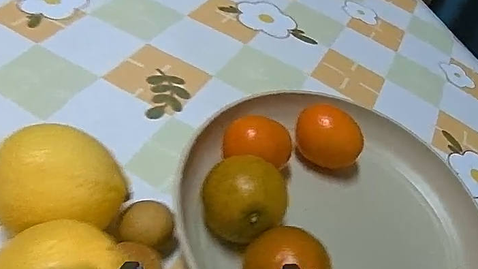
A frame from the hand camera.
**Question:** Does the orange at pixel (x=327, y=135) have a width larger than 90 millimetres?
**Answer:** No.

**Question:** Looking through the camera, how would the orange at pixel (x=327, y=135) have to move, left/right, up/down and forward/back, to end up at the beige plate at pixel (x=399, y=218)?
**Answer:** Right by 48 millimetres, down by 51 millimetres, forward by 5 millimetres.

